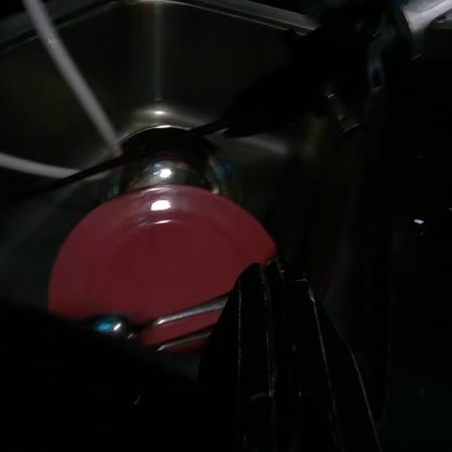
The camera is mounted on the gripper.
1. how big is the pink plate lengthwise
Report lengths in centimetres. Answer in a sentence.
It's 20.5 cm long.
